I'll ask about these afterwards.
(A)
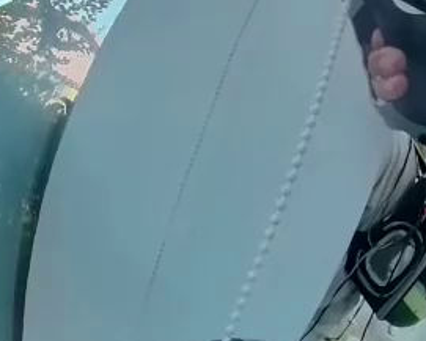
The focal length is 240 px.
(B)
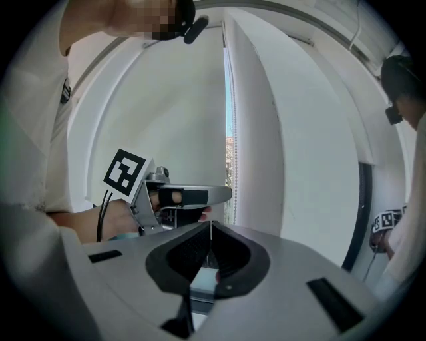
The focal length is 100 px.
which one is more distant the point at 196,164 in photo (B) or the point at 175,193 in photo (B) point at 196,164 in photo (B)
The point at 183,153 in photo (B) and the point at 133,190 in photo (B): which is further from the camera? point at 183,153 in photo (B)
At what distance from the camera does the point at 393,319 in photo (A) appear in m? 0.406
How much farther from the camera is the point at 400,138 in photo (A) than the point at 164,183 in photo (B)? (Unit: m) 0.368
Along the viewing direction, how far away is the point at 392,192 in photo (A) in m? 0.482
